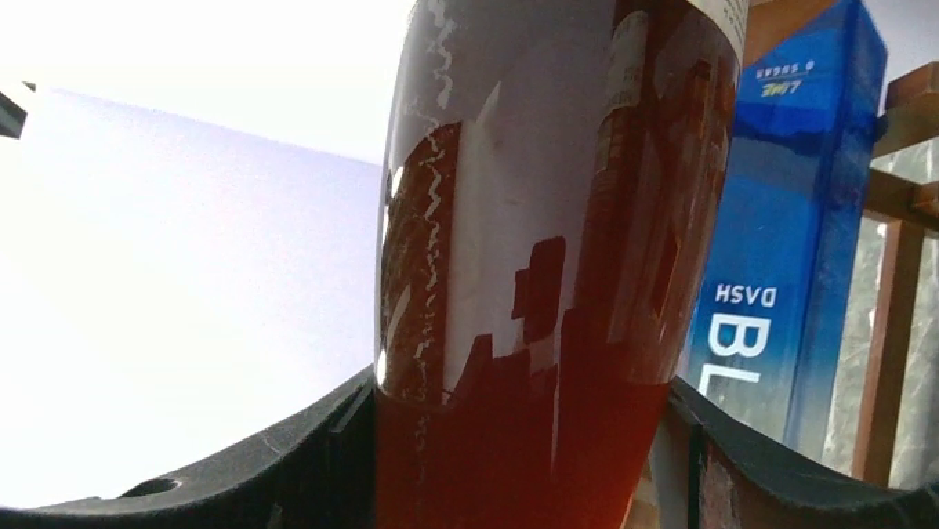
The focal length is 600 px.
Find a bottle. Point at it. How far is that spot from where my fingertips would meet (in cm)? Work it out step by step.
Where the fingertips would meet: at (528, 379), depth ~ 14.9 cm
Bottle: at (568, 84), depth ~ 10.0 cm
Ahead = object depth - fingertip depth = 10.0 - 14.9 = -4.9 cm
Right of the fingertips ~ 0.8 cm
Down from the fingertips ~ -5.5 cm
Straight-line distance = sqrt(ahead**2 + right**2 + down**2) = sqrt((-4.9)**2 + 0.8**2 + (-5.5)**2) = 7.4 cm
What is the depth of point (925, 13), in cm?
37.2
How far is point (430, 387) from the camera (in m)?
0.106
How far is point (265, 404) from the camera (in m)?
0.816
